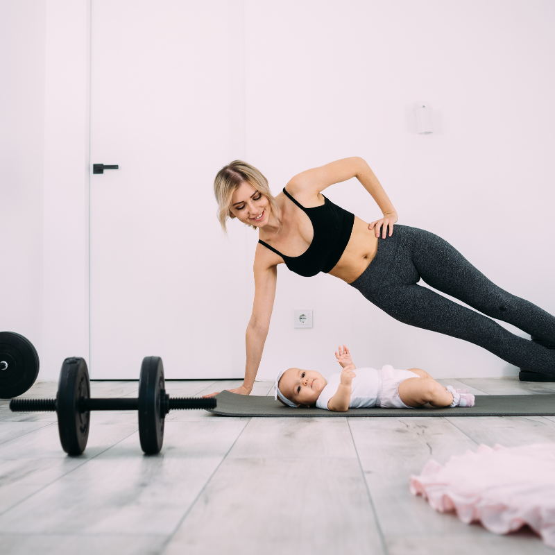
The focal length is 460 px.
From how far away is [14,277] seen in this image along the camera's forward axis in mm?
2637

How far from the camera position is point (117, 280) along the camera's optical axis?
2.71m

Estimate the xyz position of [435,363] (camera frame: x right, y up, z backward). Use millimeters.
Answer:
(890, -487, -2604)

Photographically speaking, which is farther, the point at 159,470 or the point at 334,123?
the point at 334,123

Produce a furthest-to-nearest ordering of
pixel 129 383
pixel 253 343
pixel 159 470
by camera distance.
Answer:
pixel 129 383 → pixel 253 343 → pixel 159 470

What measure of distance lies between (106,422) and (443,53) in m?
2.63

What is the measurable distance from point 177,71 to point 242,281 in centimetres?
132

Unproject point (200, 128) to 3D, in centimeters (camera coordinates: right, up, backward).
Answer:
(-46, 88, -274)

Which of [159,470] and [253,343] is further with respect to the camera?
[253,343]

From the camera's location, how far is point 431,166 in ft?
8.72

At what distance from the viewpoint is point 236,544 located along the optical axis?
64cm

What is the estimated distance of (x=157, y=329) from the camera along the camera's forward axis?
2691mm

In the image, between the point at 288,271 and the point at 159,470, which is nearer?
the point at 159,470

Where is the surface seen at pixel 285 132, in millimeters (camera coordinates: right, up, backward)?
(47, 849, -2697)

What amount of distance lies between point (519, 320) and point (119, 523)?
5.02 ft

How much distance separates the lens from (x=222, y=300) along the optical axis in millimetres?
2686

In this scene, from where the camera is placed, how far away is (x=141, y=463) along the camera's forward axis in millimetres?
1026

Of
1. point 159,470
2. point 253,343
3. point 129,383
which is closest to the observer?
point 159,470

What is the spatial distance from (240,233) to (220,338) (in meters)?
0.62

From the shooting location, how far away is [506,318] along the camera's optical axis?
1733 mm

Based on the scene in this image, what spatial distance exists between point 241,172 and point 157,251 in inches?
47.5

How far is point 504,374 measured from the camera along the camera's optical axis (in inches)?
103

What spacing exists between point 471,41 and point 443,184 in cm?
86
